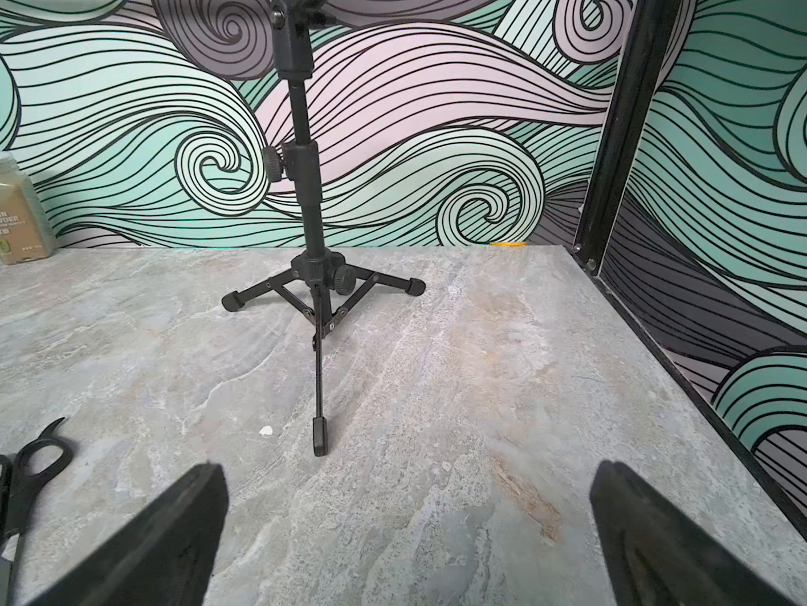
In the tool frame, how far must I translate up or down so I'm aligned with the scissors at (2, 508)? down: 12.1 cm
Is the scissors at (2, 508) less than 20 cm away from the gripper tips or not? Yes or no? no
